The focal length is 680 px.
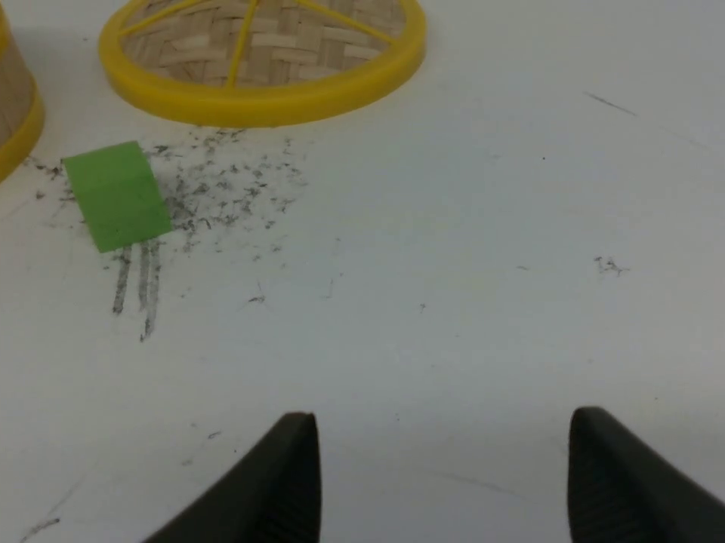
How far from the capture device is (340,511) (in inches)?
9.01

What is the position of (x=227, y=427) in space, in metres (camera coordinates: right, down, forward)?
(-0.050, 0.058, 0.258)

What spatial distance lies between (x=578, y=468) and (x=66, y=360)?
238mm

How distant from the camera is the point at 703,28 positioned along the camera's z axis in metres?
0.489

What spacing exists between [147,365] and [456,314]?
0.128m

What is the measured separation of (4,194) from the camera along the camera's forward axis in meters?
0.378

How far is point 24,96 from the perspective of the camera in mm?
408

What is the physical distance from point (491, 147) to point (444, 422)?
0.192 m

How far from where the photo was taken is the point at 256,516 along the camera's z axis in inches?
3.27

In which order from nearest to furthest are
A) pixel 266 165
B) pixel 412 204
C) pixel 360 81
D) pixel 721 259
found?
pixel 721 259
pixel 412 204
pixel 266 165
pixel 360 81

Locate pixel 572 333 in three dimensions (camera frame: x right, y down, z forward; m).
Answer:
(0.087, 0.026, 0.280)

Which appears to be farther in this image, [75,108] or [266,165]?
[75,108]

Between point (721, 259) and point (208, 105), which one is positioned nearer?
point (721, 259)

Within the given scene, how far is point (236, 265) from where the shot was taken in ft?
1.068

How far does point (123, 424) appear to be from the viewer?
26.2cm

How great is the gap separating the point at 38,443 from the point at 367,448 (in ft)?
0.394

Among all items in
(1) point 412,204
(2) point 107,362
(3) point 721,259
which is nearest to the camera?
(2) point 107,362

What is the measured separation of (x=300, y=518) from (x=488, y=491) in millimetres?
142

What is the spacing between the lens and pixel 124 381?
0.278 meters

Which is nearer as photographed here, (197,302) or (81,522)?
(81,522)

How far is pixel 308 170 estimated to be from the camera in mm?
381

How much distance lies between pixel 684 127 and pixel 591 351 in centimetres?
19.3

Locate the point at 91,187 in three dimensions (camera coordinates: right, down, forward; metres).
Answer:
(-0.121, -0.038, 0.320)
